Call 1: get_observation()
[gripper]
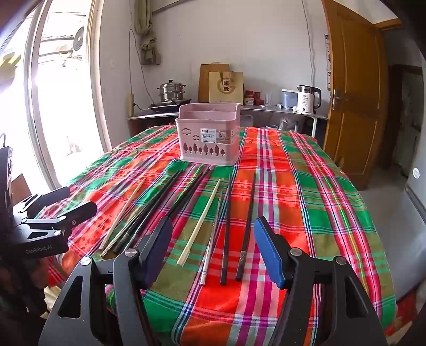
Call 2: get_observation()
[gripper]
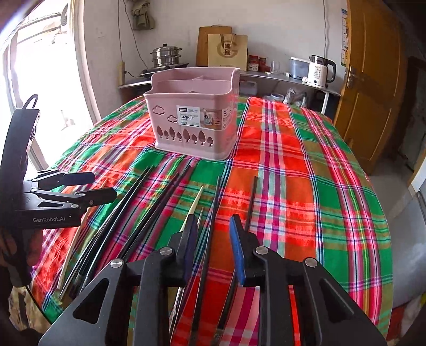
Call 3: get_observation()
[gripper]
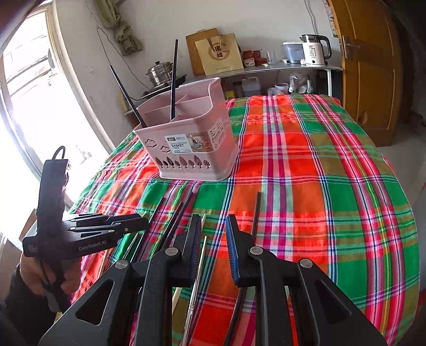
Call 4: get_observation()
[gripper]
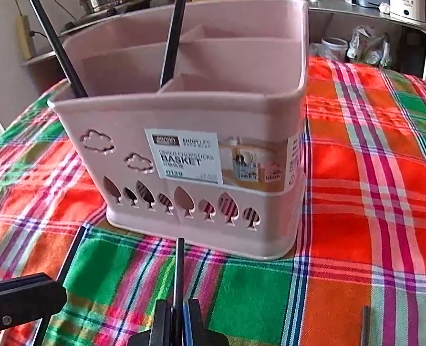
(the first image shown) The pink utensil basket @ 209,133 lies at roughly 362 mm from the camera.
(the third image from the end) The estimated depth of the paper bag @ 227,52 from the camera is 993 mm.
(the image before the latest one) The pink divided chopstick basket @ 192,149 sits 234 mm from the camera.
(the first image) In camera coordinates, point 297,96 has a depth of 1192 mm.
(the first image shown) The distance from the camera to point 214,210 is 260 mm.
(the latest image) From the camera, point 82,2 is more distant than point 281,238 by 929 mm.
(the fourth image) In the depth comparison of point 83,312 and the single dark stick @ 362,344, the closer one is the single dark stick @ 362,344.
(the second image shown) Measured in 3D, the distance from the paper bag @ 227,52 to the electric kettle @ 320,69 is 703 mm.
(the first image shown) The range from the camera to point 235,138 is 376 mm.
